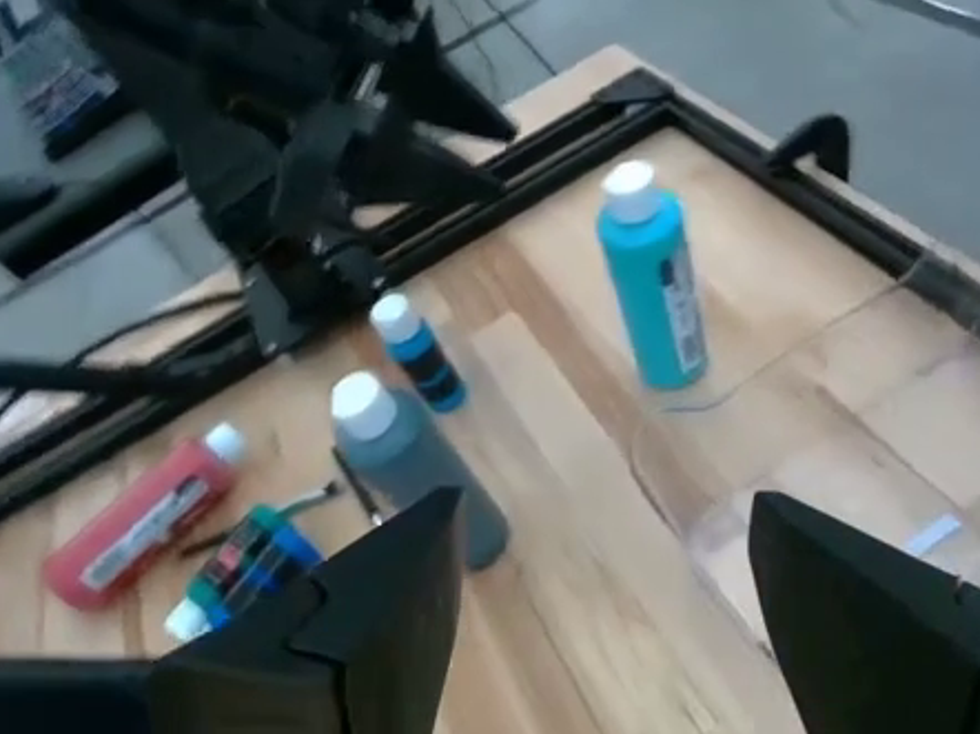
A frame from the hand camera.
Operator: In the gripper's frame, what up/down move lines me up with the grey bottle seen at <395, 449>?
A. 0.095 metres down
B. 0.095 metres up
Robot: A. 0.095 metres down
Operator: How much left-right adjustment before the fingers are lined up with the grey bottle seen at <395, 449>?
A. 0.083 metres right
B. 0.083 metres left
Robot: B. 0.083 metres left
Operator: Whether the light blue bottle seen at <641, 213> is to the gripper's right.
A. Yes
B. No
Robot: A. Yes
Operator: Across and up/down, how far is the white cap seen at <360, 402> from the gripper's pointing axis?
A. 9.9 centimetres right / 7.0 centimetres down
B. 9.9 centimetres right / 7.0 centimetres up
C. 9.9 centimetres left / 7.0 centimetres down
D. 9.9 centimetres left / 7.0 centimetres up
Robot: C. 9.9 centimetres left / 7.0 centimetres down
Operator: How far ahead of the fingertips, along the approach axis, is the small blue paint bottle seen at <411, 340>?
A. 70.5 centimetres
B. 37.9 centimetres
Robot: B. 37.9 centimetres
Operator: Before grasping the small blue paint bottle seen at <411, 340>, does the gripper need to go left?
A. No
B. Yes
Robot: B. Yes
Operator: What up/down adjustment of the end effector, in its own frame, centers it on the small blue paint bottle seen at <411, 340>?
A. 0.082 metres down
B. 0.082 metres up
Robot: A. 0.082 metres down
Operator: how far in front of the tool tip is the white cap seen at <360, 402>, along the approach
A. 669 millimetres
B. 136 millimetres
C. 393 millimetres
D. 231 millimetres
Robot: D. 231 millimetres
